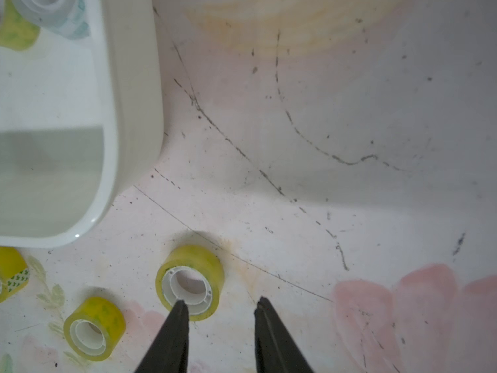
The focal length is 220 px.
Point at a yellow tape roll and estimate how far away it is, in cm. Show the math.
Position in the image: (194, 268)
Opposite edges: (161, 266), (220, 295)
Size in the image = sqrt((220 - 161)^2 + (295 - 266)^2) = 66 px
True size ≈ 4.3 cm
Depth = focal length * true size / size in the image = 220 * 4.3 / 66 = 14.3 cm
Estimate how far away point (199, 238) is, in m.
0.157
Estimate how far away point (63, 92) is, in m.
0.147
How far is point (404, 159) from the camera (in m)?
0.118
